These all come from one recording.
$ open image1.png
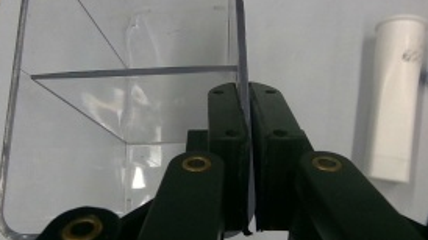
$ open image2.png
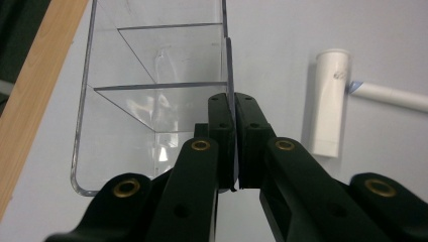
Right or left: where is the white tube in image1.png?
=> right
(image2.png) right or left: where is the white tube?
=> right
